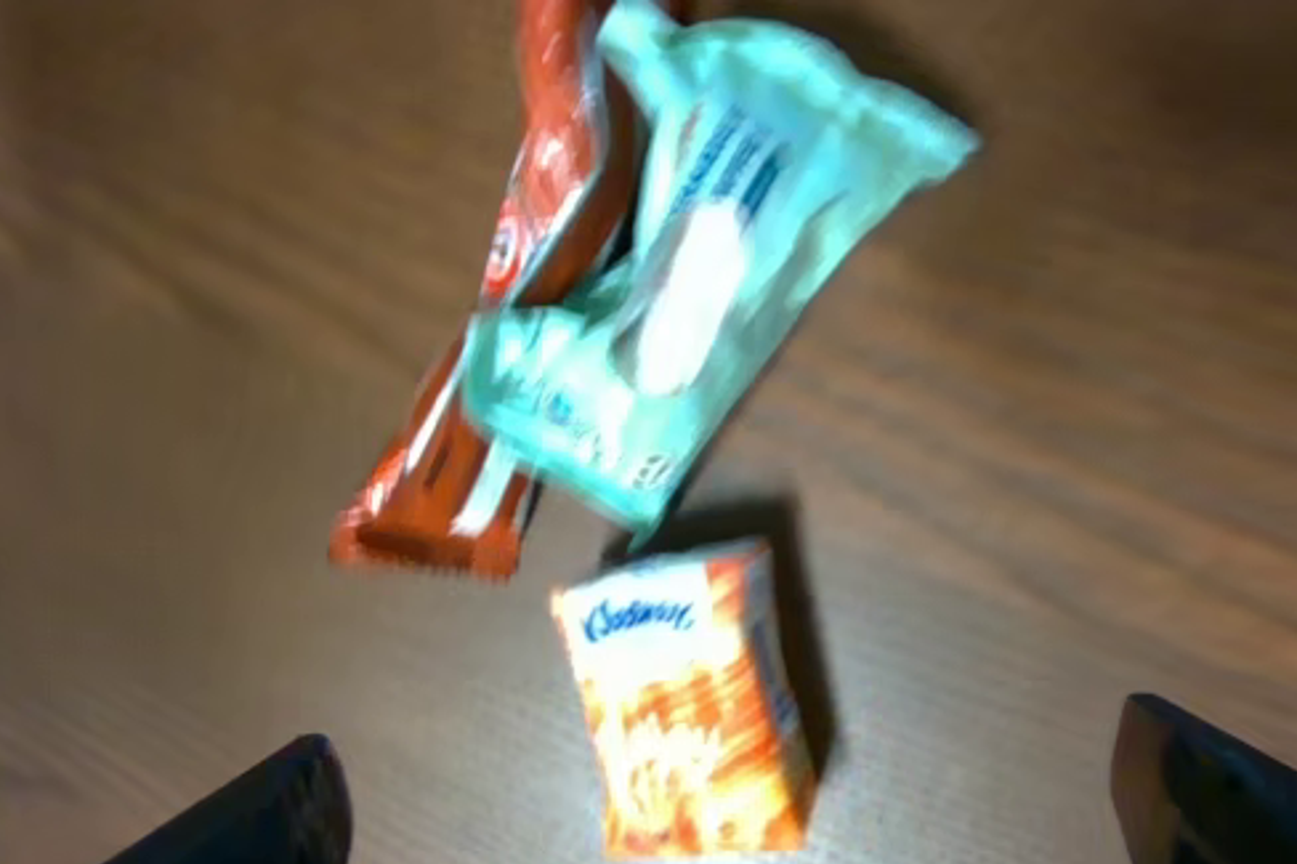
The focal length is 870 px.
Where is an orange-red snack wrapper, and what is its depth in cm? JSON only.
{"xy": [668, 626], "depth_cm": 20.1}
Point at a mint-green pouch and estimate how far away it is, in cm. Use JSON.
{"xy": [798, 144], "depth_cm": 17.9}
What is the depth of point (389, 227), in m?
0.248
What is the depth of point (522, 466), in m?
0.230
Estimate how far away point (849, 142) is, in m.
0.181
